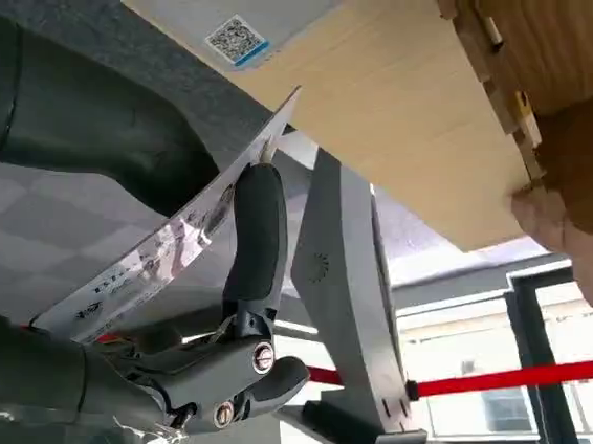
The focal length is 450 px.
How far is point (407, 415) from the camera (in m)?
1.279
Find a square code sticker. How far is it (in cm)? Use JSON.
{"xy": [247, 31], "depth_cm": 21.7}
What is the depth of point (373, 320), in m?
1.362
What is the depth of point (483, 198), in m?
0.462
